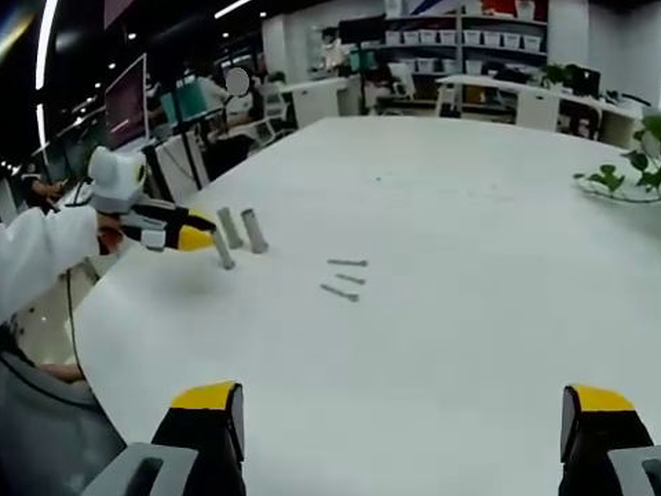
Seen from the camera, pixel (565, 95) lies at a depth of 187.4 cm.
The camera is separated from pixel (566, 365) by 18.5 cm.
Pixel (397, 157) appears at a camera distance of 64.4 cm.
